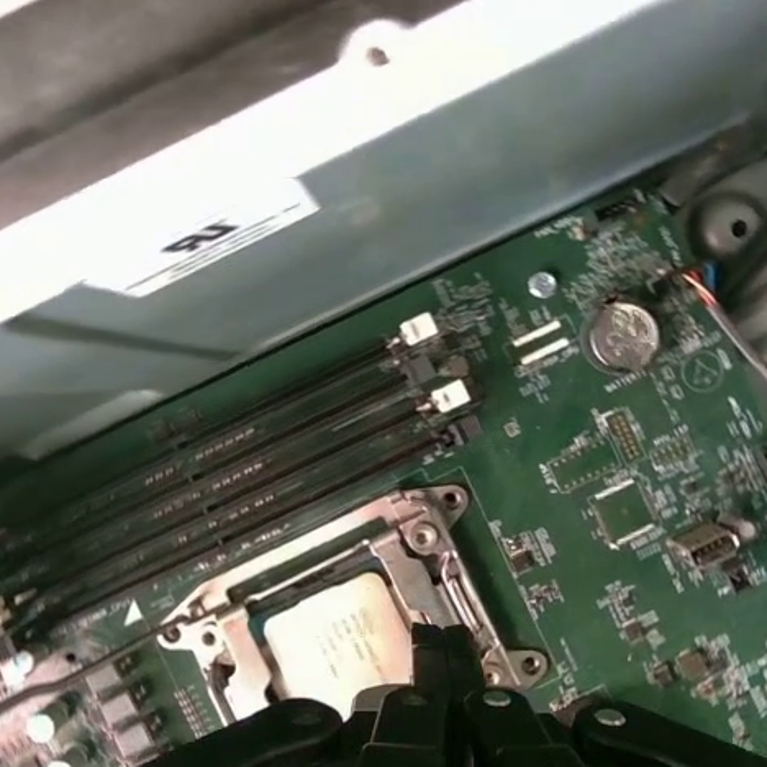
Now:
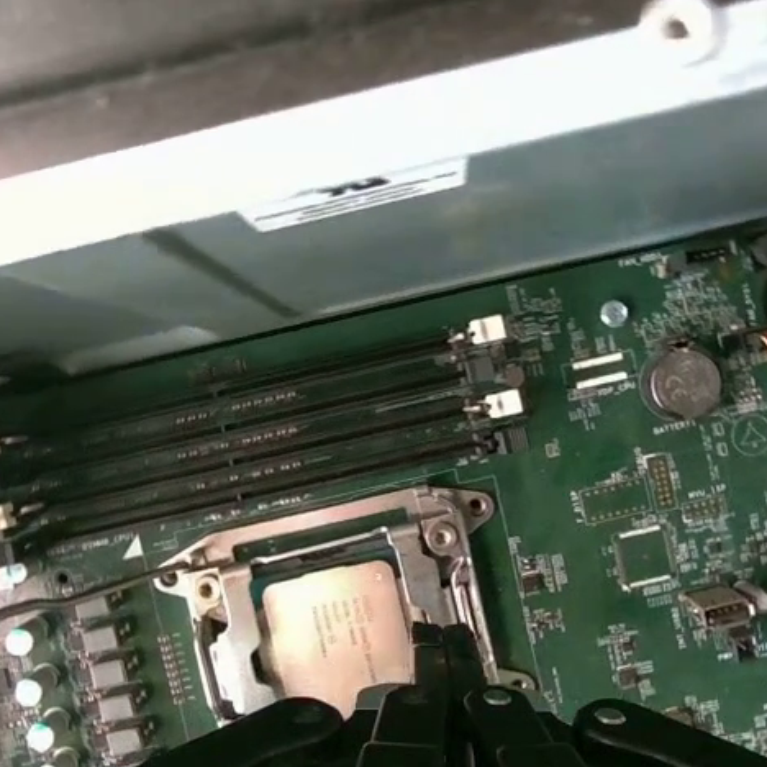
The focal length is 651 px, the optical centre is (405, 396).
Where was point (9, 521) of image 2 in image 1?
[2, 615]
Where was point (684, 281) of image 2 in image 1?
[602, 238]
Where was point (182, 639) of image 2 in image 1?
[198, 690]
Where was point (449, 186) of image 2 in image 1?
[305, 214]
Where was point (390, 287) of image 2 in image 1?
[316, 309]
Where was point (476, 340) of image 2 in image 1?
[410, 341]
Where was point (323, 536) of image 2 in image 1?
[310, 561]
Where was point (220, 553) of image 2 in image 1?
[215, 599]
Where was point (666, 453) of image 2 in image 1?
[623, 407]
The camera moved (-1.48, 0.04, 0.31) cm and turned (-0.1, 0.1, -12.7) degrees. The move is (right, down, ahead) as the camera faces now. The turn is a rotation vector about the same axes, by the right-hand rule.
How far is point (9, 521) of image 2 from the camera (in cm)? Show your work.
In image 1: (2, 615)
Lens distortion: small
Corrected for the turn = (2, 615) rotated by (0.1, -0.1, 12.7) degrees = (-38, 520)
Disparity in x = -38 - 9 = -47 px
Pixels from centre = -38 - 405 = -443 px
Depth = (focal length · move right - pixels from centre · move ahead) / disparity = (651 · (-1.48) - (-443) · 0.31) / (-47) = (-963.48 - (-137.33)) / (-47) = -826.15 / (-47) = 17.6 cm
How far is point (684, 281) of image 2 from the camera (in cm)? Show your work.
In image 1: (602, 238)
Lens distortion: small
Corrected for the turn = (602, 238) rotated by (0.1, -0.1, 12.7) degrees = (631, 284)
Disparity in x = 631 - 684 = -53 px
Pixels from centre = 631 - 405 = 226 px
Depth = (focal length · move right - pixels from centre · move ahead) / disparity = (651 · (-1.48) - 226 · 0.31) / (-53) = (-963.48 - 70.06) / (-53) = -1033.54 / (-53) = 19.5 cm
